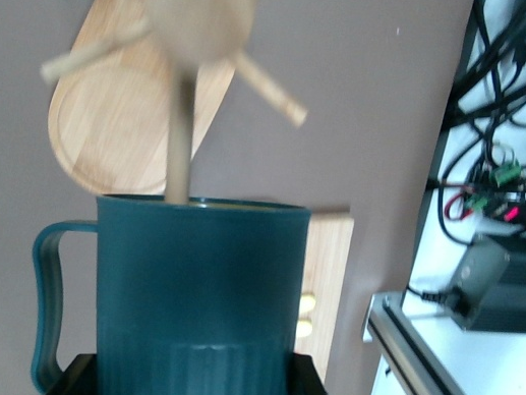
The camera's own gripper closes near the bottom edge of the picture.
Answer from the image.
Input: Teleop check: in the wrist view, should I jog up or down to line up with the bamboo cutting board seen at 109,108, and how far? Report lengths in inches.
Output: 6.3 in up
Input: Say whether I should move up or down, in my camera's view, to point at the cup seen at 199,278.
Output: Up
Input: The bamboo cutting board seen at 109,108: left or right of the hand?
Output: Left
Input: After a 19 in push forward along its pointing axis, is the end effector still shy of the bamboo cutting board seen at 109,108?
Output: No
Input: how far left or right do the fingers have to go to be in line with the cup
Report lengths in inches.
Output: 0.2 in to the right
